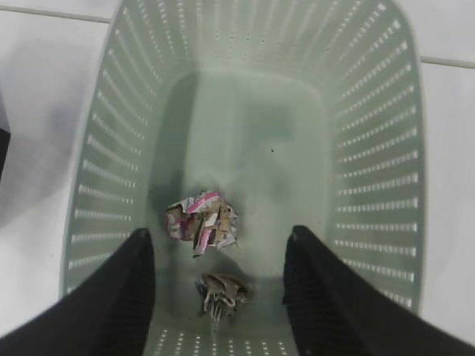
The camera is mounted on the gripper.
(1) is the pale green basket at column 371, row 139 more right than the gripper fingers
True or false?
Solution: true
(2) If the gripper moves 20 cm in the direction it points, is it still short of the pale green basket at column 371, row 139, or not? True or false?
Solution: false
